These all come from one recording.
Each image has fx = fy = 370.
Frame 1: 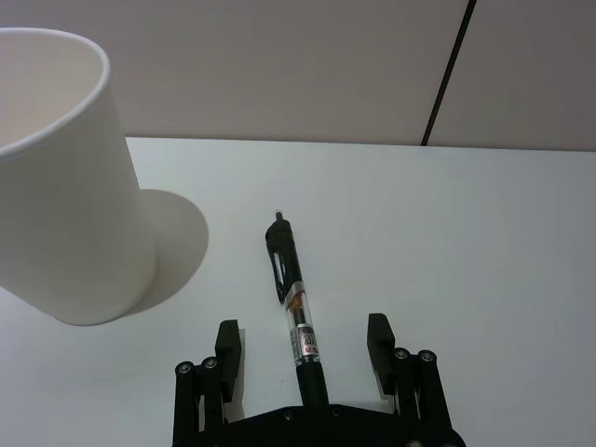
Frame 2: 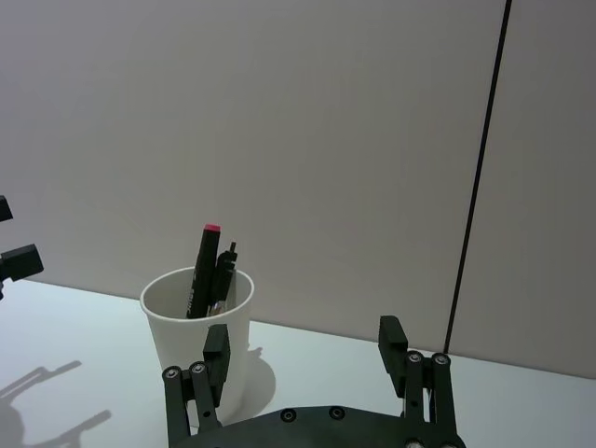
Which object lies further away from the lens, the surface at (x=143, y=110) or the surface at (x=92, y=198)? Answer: The surface at (x=92, y=198) is more distant.
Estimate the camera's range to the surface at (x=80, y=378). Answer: The camera is 36 centimeters from the surface at (x=80, y=378).
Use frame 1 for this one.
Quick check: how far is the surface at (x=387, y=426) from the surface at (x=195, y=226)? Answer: The distance is about 16 centimeters.
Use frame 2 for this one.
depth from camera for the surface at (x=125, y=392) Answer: 35 centimeters, roughly.
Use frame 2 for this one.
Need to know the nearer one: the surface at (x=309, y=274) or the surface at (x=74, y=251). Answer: Should be the surface at (x=309, y=274).
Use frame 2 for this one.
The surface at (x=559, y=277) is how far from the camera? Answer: About 33 centimeters.
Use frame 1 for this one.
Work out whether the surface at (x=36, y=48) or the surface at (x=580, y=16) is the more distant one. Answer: The surface at (x=580, y=16), it's more distant.
